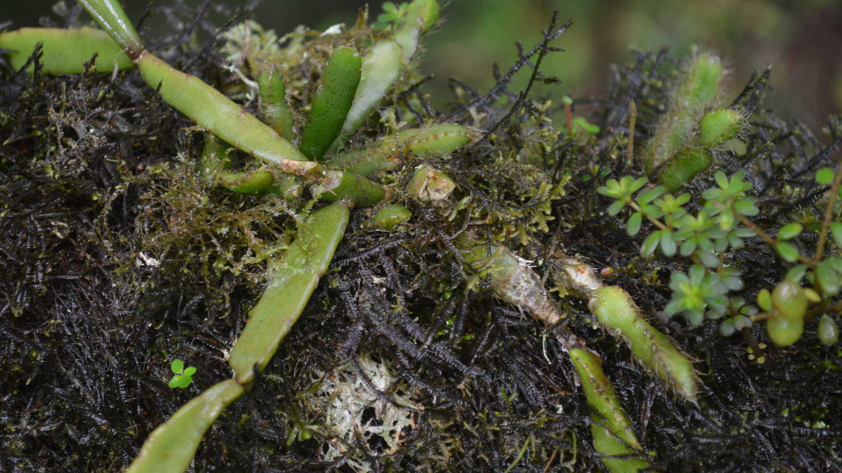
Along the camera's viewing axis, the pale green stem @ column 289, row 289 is 163 mm out.
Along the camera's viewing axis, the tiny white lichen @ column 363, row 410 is 172 mm out.
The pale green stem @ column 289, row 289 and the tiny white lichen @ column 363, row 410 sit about 39 mm from each other.
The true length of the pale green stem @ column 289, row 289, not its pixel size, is 50 mm.
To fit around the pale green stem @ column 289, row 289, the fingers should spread 11 mm.
